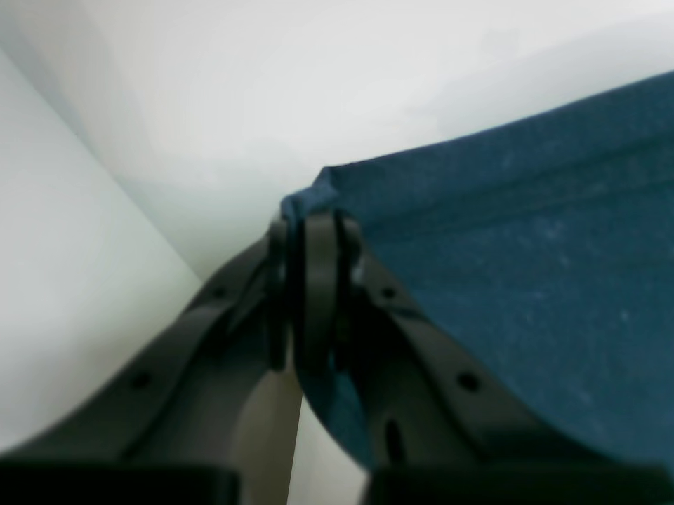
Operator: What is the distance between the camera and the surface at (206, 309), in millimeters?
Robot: It's 78 mm away.
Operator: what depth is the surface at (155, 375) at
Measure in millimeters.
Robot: About 61 mm.
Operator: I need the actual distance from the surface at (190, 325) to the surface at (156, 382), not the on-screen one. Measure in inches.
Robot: About 0.6 in.
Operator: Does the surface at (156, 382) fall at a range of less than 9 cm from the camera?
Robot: yep
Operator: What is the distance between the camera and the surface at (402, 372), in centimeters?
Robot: About 7.4 cm.
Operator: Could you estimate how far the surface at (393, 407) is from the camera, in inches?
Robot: Approximately 3.1 in.
